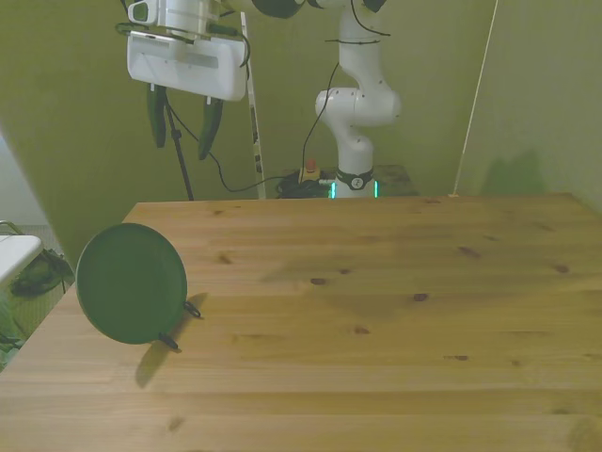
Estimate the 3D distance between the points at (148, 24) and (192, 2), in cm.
8.2
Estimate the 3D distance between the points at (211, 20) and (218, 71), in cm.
7.1
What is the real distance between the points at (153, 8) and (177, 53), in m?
0.060
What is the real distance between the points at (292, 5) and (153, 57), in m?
0.221
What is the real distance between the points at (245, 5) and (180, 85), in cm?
15.6
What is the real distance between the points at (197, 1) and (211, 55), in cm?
6.7
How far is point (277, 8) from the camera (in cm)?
53.5
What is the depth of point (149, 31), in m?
0.534
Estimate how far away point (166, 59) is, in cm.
54.8
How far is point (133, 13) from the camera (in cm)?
53.1
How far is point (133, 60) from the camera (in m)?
0.572
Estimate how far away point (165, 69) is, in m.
0.554
